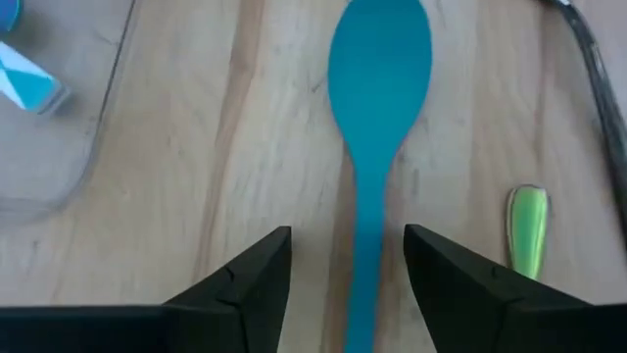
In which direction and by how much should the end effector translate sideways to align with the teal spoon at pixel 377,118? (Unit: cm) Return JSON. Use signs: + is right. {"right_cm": 1.1}
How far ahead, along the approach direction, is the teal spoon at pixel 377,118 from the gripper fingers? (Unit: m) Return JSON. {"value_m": 0.013}
